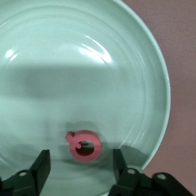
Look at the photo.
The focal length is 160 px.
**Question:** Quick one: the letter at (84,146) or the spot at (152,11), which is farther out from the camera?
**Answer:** letter at (84,146)

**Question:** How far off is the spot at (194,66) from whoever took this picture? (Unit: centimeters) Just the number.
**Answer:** 15.0

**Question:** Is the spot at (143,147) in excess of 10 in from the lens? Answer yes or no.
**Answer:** No

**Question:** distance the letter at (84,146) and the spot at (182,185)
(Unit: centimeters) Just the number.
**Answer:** 9.1

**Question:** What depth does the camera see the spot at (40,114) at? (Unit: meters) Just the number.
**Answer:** 0.155

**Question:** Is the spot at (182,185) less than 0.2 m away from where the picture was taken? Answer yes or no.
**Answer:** Yes

